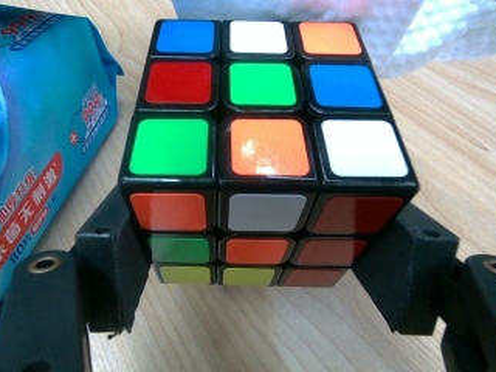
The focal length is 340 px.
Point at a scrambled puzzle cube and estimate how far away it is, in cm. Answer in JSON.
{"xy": [259, 140], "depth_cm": 6.3}
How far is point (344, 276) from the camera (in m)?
0.155
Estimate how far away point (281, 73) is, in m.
0.074
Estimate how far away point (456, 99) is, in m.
0.246
